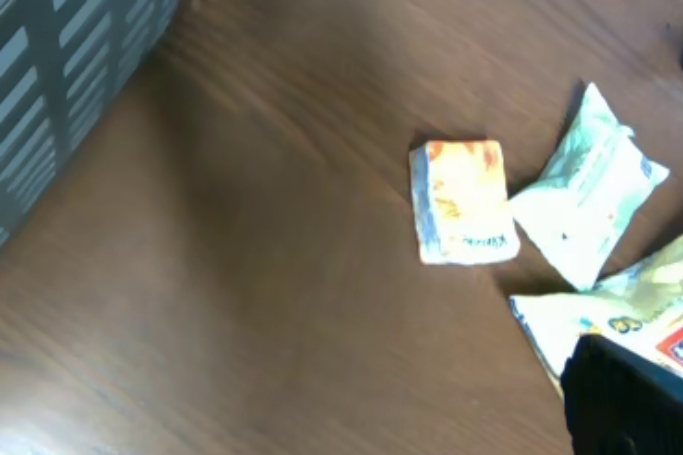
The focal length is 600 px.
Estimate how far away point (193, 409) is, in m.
0.324
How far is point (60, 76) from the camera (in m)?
0.189
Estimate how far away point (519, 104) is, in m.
0.424
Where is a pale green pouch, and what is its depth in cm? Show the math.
Pixel: (576, 206)
Edges: (543, 255), (629, 127)
Size in the image = √((629 - 543)² + (255 - 127)²) = 154 px
Actual size ≈ 10.3 cm
Distance = focal length · actual size / size in the image = 600 · 10.3 / 154 = 40.1 cm
